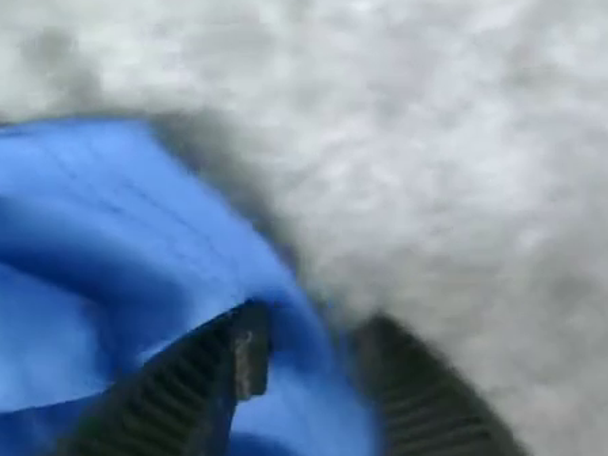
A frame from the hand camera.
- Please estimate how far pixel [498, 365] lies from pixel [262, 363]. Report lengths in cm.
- 4.5 centimetres
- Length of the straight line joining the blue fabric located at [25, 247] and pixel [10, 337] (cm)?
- 1.6 centimetres
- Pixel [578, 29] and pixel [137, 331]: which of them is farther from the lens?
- pixel [137, 331]
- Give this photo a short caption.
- Gripper over blue fabric
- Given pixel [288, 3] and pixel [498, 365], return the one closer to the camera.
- pixel [288, 3]
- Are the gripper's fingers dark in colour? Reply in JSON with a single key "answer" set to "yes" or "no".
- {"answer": "yes"}
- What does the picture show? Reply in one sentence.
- A blurry close-up shows dark, ribbed gripper fingers at a piece of blue fabric lying on a mottled grey-white surface.
